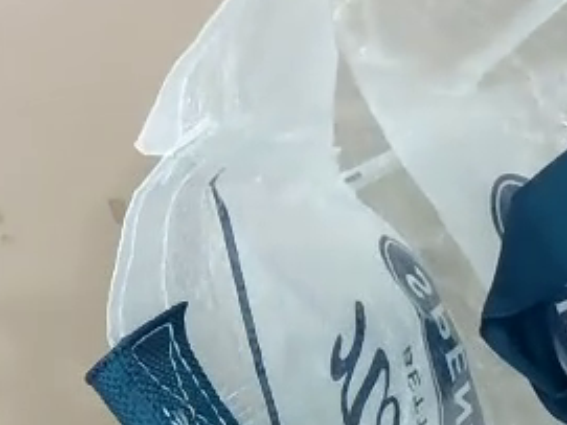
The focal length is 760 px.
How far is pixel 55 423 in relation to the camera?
33.7 cm

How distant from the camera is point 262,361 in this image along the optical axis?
0.15 m

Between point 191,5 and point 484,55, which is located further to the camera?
point 191,5

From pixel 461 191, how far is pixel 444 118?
0.03m

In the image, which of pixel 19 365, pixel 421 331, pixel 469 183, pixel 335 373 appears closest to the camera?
pixel 335 373

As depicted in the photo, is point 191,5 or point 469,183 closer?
point 469,183

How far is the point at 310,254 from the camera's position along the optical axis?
0.574ft

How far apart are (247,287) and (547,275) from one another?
12.2 cm

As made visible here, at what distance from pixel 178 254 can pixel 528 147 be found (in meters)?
0.14

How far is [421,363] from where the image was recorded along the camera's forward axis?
0.680 ft

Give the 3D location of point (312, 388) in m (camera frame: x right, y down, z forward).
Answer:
(0.006, 0.038, 0.161)

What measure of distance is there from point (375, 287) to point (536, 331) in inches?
3.13

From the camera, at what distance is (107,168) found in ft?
1.18

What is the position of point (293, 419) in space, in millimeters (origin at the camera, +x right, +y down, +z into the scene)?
(2, 43, 153)

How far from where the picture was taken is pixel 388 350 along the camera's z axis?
0.19m

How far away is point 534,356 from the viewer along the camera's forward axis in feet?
0.80

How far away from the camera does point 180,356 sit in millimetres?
133

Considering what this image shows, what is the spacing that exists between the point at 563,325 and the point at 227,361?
0.14 meters

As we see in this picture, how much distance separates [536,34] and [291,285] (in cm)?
11.7

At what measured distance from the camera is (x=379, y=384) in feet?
0.60

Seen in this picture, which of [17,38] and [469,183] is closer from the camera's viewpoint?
[469,183]

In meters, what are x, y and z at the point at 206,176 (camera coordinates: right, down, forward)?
(-0.016, -0.007, 0.154)

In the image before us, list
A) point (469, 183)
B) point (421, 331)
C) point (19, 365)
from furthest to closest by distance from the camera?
point (19, 365) → point (469, 183) → point (421, 331)
